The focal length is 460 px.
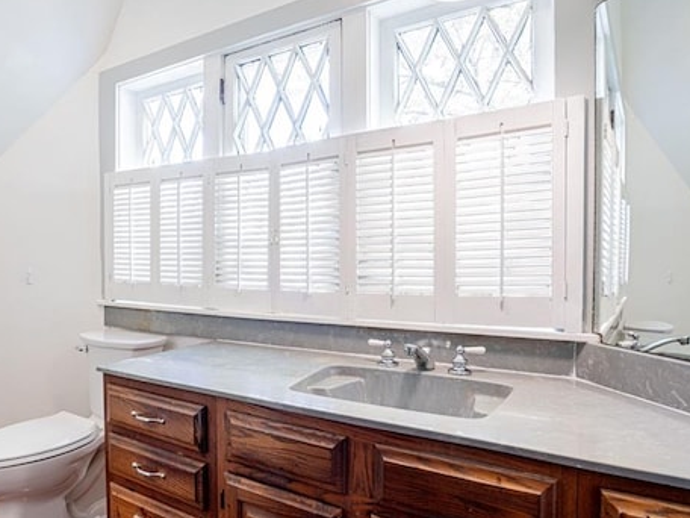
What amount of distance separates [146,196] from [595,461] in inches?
80.7

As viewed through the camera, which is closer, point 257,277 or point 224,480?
point 224,480

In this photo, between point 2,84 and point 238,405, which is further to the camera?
point 2,84

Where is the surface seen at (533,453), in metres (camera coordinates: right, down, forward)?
(0.35, 0.36, 0.91)

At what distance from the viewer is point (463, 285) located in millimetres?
1515

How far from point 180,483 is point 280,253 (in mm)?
892

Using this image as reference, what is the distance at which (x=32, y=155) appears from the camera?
90.7 inches

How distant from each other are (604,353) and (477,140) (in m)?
0.71

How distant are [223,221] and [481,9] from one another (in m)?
1.24

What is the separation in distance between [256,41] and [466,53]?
879mm

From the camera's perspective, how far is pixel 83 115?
237 centimetres

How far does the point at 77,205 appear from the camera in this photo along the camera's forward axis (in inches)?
93.4

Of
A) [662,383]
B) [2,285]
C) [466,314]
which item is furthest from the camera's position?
[2,285]

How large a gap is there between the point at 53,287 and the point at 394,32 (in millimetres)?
2082

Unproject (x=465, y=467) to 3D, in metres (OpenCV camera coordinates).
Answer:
(0.24, 0.42, 0.97)

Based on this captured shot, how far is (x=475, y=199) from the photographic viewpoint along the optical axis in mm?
1494

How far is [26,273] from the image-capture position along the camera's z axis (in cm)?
230

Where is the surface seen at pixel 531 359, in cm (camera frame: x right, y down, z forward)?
(56, 31, 147)

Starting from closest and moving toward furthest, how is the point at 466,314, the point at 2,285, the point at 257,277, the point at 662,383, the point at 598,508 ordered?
the point at 598,508 → the point at 662,383 → the point at 466,314 → the point at 257,277 → the point at 2,285

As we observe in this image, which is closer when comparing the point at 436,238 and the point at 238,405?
the point at 238,405

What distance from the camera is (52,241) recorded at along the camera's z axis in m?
2.34

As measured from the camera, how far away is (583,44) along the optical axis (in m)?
1.42

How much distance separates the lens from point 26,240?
2.30m
